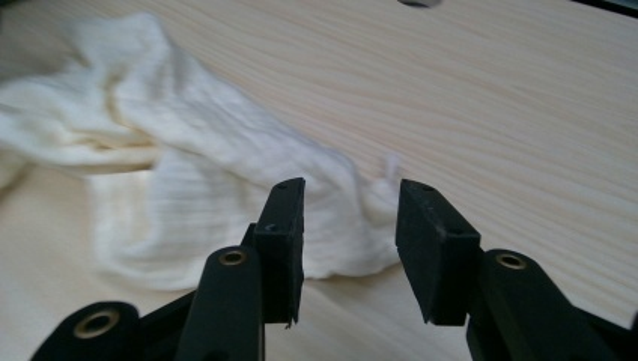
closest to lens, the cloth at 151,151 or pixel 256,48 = cloth at 151,151
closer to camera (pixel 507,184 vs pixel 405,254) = pixel 405,254
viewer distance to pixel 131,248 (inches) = 6.5
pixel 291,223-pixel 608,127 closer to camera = pixel 291,223
